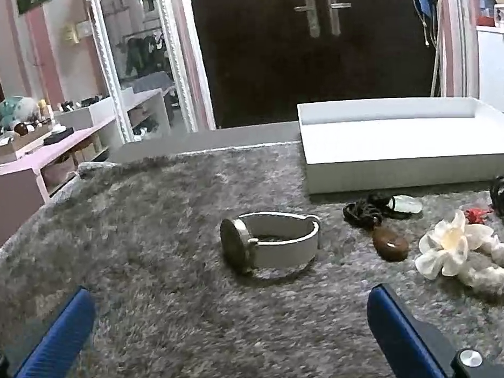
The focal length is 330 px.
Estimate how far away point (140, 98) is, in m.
2.035
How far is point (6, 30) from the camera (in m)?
1.544
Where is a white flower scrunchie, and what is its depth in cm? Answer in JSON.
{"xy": [469, 252], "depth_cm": 18.4}
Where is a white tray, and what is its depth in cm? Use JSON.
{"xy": [379, 142], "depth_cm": 41.8}
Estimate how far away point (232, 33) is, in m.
1.760
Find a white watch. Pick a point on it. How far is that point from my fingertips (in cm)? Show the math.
Where the fingertips would meet: at (228, 283), depth ≈ 13.1 cm
White watch: at (245, 242), depth ≈ 23.4 cm
Ahead = object depth - fingertip depth = 23.4 - 13.1 = 10.3 cm
Right of the fingertips ≈ 1.2 cm
Down from the fingertips ≈ -0.2 cm
Distance = sqrt(ahead^2 + right^2 + down^2) = sqrt(10.3^2 + 1.2^2 + (-0.2)^2) = 10.4 cm
